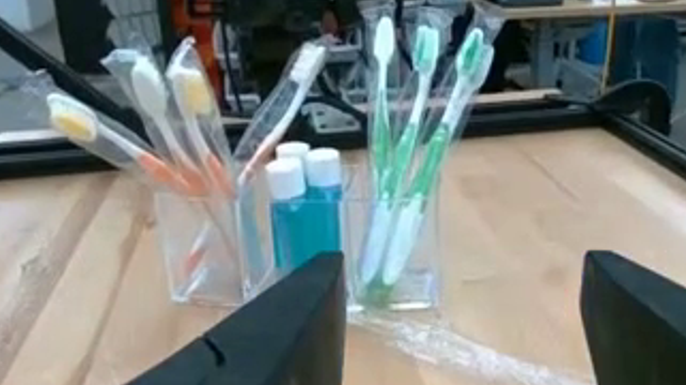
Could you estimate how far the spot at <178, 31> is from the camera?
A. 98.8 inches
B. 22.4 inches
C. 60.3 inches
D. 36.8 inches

A. 98.8 inches

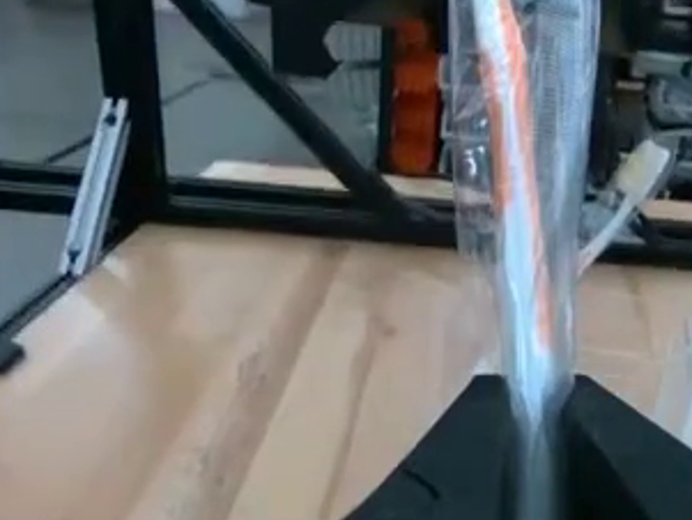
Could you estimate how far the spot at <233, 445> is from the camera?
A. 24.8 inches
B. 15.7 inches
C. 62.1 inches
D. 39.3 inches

B. 15.7 inches

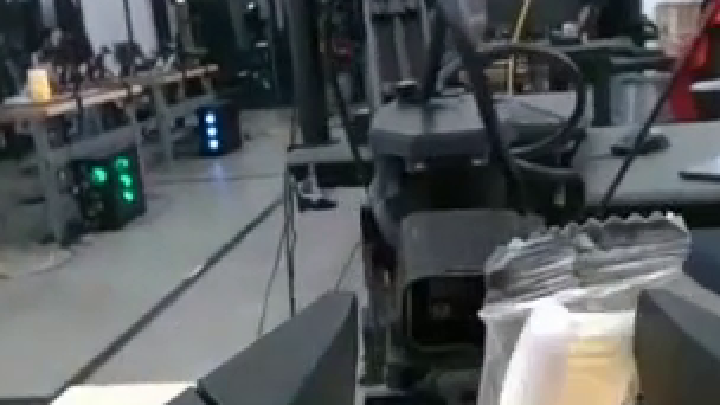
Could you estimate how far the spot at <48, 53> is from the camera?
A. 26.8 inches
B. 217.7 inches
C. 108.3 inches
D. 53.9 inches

B. 217.7 inches

